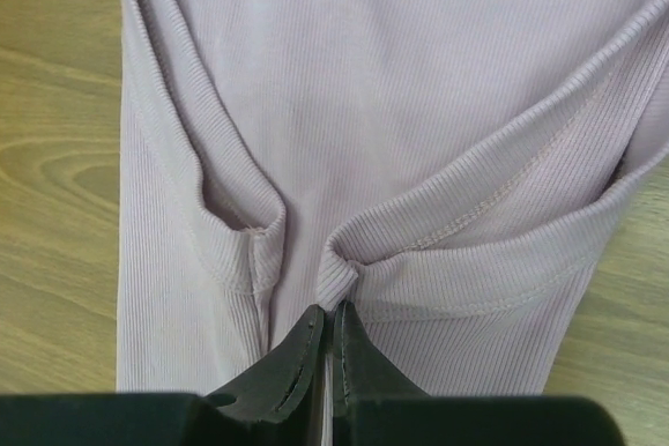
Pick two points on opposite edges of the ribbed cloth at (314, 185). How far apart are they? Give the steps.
True size ≈ 21.1 cm
Opposite edges: (120, 185), (639, 185)
Size in pixels = 639 - 120 = 519 px
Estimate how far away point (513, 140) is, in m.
0.15
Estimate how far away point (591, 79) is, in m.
0.14
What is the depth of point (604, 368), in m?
0.15
